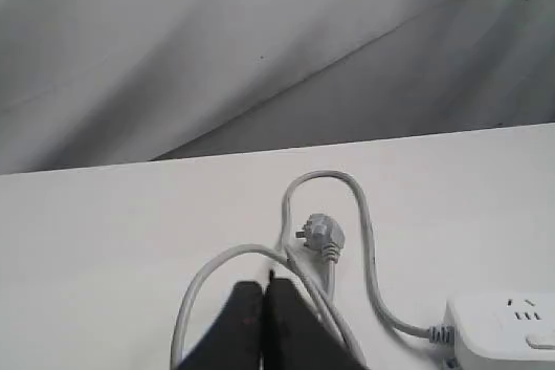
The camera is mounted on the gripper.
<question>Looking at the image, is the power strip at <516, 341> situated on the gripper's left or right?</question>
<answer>Right</answer>
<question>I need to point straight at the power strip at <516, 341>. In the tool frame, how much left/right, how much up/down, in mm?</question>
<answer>163 mm right, then 131 mm down</answer>
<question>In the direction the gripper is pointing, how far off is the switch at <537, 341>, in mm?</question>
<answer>179 mm</answer>
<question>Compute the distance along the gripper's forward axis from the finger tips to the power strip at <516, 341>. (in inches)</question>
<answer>7.1 in</answer>
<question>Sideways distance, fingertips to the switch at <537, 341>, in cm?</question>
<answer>17.5 cm right</answer>
